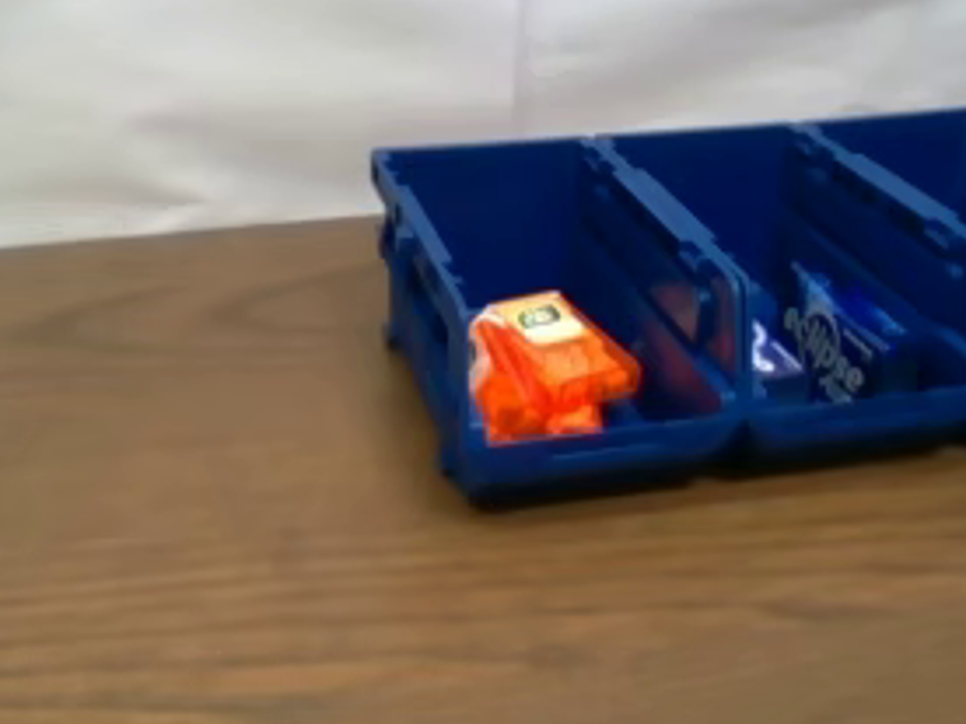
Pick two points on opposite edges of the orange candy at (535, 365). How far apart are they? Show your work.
True size ≈ 5.7 cm
Endpoints: (472, 372), (629, 356)
Size in the image = √((629 - 472)² + (372 - 356)²) = 158 px
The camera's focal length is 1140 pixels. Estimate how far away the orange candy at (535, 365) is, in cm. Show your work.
Depth = focal length × true size / size in the image = 1140 × 5.7 / 158 = 41.1 cm
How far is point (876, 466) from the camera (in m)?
0.42
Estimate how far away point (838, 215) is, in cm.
48.2
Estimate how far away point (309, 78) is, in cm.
57.2
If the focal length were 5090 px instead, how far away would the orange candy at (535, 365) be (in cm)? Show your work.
Depth = focal length × true size / size in the image = 5090 × 5.7 / 158 = 183.6 cm
